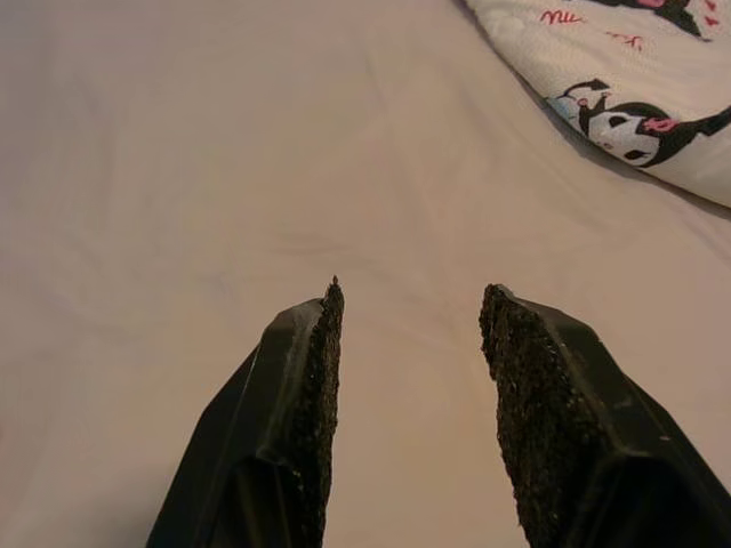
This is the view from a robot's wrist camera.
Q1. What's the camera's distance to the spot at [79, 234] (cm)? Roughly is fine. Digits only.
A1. 41

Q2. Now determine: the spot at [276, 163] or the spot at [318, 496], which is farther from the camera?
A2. spot at [276, 163]

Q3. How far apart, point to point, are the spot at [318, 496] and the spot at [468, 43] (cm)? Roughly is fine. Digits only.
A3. 72

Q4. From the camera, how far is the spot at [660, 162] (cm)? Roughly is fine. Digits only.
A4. 49

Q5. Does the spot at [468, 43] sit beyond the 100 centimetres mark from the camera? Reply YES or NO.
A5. NO.

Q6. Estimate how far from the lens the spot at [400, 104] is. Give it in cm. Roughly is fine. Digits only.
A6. 57

